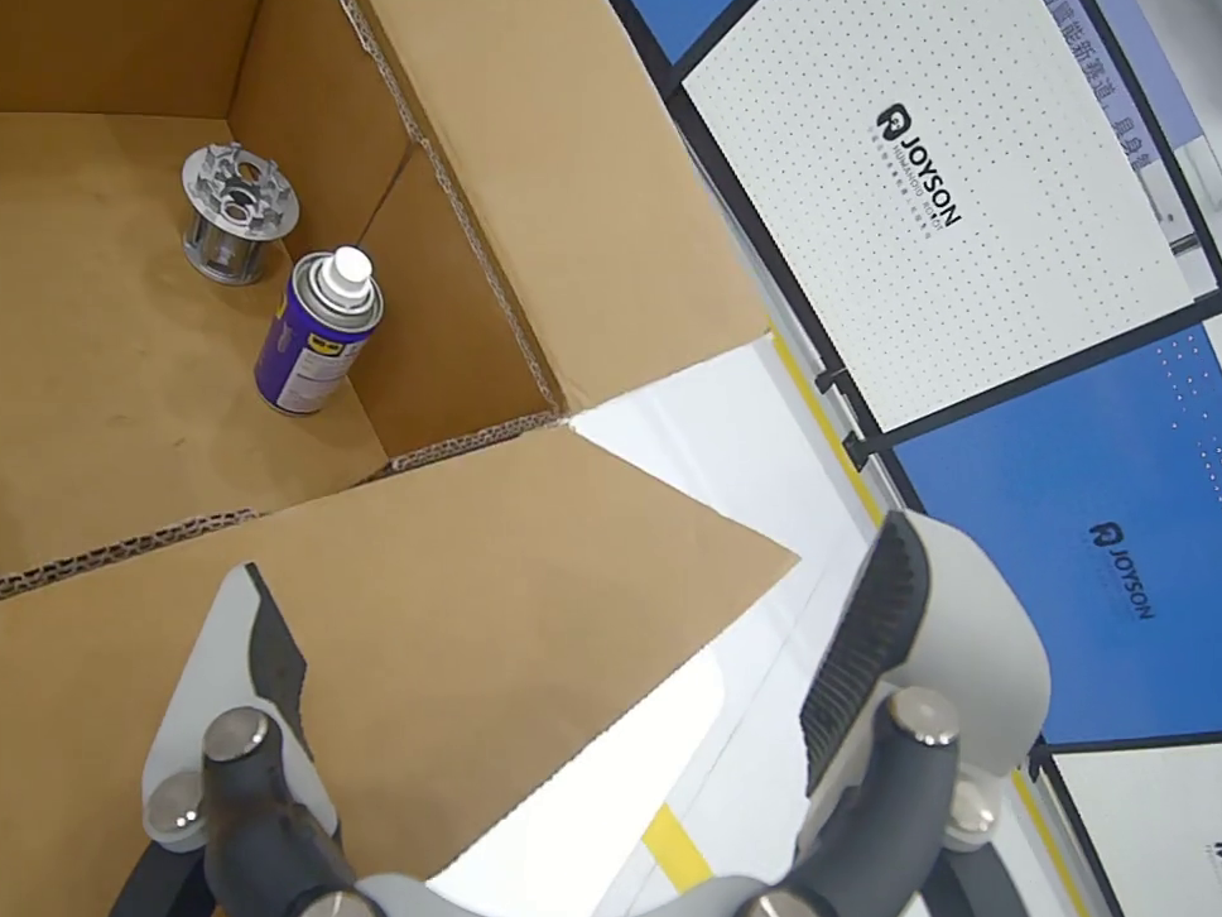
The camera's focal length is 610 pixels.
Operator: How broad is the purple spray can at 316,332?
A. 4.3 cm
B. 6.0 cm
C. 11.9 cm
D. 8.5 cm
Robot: A
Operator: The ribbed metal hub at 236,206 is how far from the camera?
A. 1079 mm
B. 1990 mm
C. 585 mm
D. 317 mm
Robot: D
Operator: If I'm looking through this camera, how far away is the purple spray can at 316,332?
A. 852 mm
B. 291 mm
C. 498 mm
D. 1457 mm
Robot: B
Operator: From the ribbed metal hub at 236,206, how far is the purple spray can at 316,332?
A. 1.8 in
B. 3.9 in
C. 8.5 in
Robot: B
